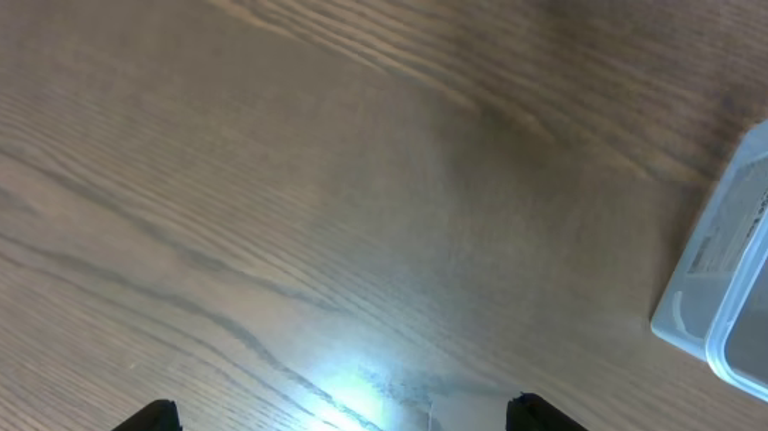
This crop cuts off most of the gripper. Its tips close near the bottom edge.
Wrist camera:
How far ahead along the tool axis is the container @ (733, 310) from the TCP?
0.124 m.

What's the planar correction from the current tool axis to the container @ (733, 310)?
Right 0.189 m, down 0.054 m.

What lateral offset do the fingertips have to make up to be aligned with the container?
Right 0.189 m.

